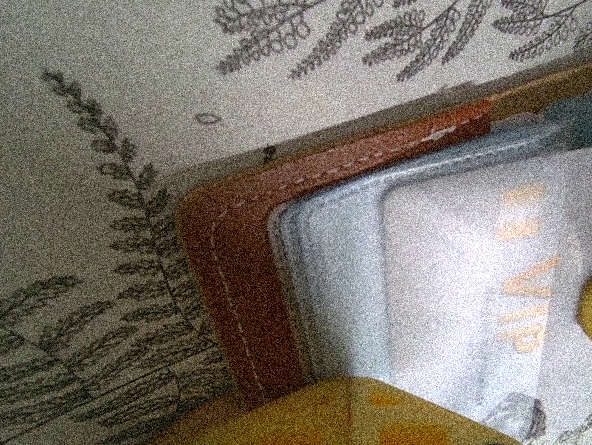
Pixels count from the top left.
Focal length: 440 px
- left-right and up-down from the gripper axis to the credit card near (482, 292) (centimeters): right 2.9, then up 2.0
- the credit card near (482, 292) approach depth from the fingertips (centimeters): 0.9
